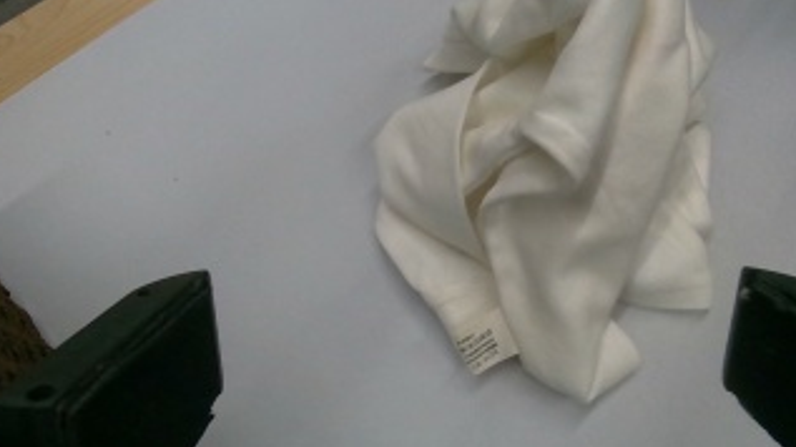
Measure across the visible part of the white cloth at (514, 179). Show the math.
Real span ≈ 15.9 cm
Opposite edges: (380, 179), (704, 179)
Span in pixels = 704 − 380 = 324 px
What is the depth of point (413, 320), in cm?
26.1
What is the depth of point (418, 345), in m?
0.255
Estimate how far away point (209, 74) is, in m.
0.337
